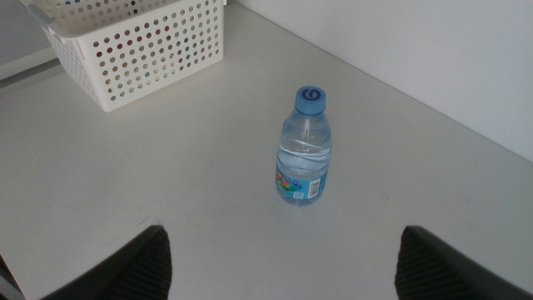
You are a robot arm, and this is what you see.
If you compare the blue label seen at <298, 188> and the blue cap seen at <310, 103>, the one nearest the gripper jaws is the blue cap.
Laterally, the bottle seen at <304, 148> lies away from the gripper tips by 1.3 inches right.
The remaining forward travel before the fingers are even with the bottle seen at <304, 148> is 11.1 inches.
